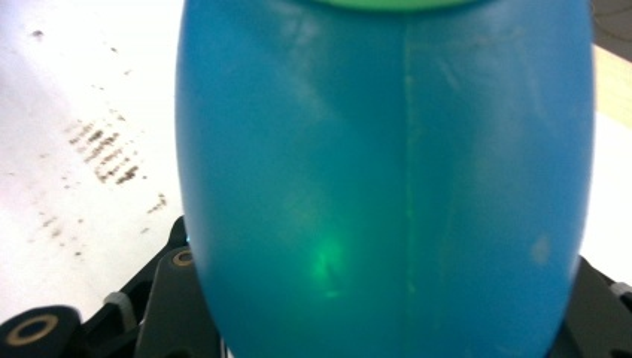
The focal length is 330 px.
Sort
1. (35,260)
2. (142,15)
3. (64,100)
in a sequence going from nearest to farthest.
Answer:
(35,260) → (64,100) → (142,15)

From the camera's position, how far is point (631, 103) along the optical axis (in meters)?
0.239

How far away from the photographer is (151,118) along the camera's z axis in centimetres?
24.3

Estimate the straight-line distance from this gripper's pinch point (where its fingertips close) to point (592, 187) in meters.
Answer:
0.200

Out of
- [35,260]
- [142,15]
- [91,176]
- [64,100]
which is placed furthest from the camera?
[142,15]

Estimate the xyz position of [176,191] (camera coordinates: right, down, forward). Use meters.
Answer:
(-0.094, 0.009, 0.218)

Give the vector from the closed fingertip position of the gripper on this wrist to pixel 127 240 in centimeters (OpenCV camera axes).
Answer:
(-12.8, 3.3, 9.2)

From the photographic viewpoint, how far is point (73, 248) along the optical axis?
203mm

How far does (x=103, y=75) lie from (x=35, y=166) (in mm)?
87

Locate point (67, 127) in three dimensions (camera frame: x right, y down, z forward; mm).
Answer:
(-186, -38, 241)

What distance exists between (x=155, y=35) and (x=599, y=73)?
36.5 cm

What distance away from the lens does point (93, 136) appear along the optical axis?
23.7 cm

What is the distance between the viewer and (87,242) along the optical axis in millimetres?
204

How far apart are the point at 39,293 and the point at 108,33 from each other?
0.216 m

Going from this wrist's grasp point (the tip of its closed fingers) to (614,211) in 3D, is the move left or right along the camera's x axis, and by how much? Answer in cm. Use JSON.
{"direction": "right", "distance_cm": 18.1}

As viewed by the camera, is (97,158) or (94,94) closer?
(97,158)

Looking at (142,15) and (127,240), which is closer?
(127,240)

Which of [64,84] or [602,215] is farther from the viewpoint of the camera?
[64,84]

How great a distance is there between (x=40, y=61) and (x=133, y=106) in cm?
10.2

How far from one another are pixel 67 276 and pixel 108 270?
24 millimetres

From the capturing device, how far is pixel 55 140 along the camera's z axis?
23.6 centimetres

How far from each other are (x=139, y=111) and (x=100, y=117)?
0.029 metres

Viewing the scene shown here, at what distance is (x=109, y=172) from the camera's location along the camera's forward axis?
22.5cm

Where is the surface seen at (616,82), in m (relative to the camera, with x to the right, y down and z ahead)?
(0.231, -0.074, 0.247)

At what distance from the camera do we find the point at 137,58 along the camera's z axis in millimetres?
269

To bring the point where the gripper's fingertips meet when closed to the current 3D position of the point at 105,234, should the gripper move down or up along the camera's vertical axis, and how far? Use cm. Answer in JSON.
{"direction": "down", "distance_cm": 2.9}

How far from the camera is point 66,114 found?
24.7 centimetres
